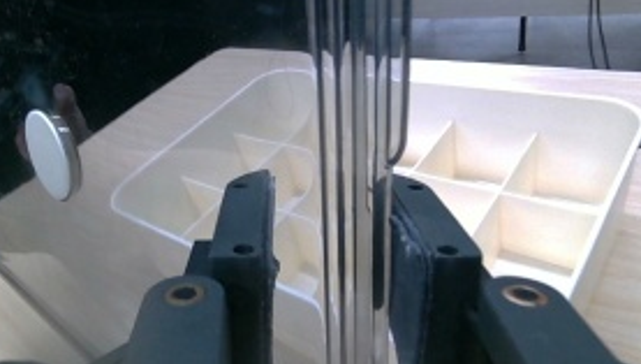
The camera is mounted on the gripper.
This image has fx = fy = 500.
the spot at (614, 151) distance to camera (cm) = 31.5
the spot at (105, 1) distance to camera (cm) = 16.4
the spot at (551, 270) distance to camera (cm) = 31.0
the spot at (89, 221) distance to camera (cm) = 21.5
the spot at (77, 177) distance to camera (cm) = 20.9
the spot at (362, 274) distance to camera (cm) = 8.5
